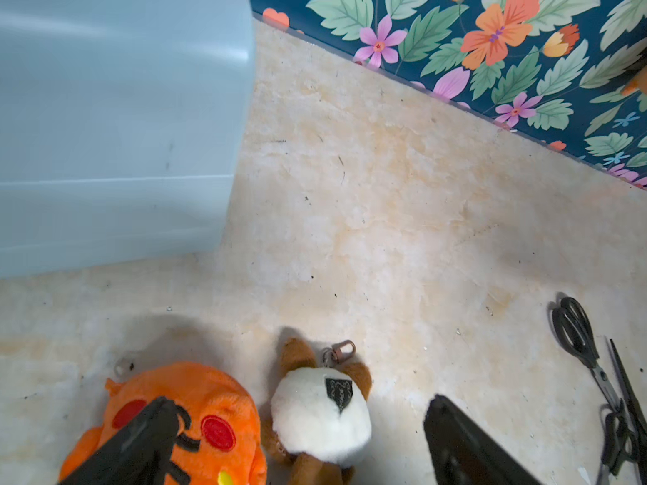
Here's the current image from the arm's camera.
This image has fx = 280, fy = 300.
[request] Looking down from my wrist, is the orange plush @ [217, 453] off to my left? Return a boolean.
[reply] true
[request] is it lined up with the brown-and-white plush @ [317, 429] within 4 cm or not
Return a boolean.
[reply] false
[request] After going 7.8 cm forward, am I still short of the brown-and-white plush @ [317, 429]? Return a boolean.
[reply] false
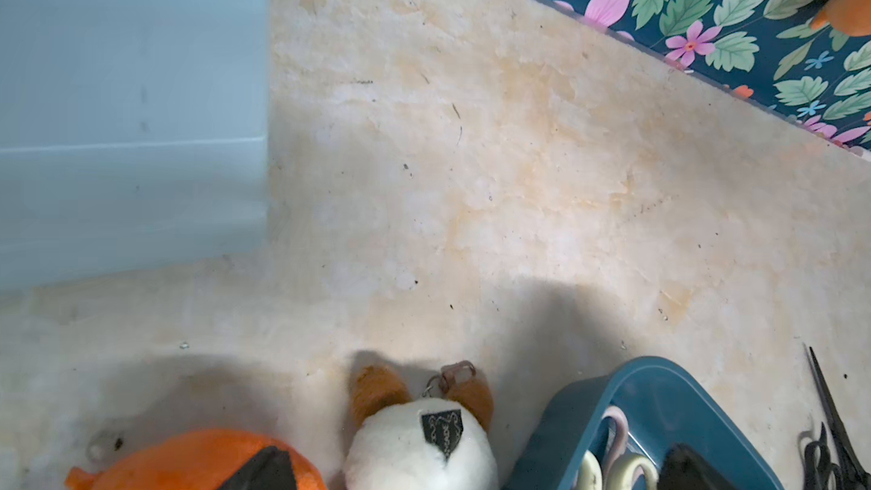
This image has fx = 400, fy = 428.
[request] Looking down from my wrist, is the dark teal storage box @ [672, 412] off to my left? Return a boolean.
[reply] false
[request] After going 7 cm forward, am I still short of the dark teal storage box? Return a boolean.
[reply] true
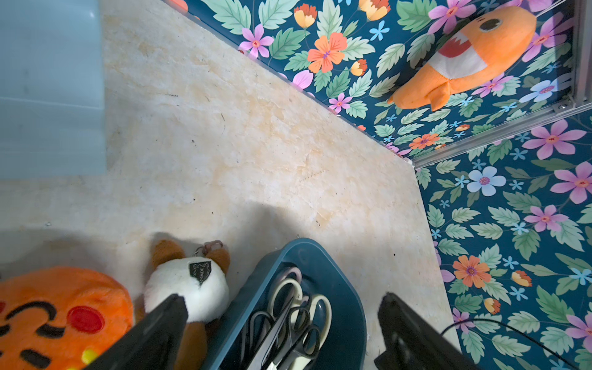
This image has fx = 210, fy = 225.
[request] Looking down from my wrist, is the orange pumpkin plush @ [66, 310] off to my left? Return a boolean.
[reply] true
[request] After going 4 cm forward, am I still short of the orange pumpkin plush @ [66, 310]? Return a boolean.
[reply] false
